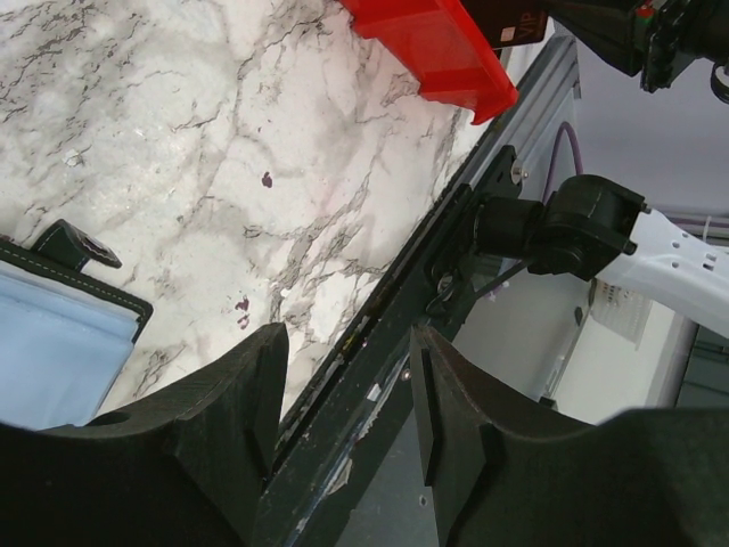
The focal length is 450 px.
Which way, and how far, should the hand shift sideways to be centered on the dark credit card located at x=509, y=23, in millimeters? 106 mm to the right
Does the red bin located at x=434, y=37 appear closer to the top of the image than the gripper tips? Yep
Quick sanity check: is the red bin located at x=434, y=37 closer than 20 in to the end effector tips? Yep
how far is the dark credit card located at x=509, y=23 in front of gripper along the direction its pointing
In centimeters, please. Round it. 26 cm
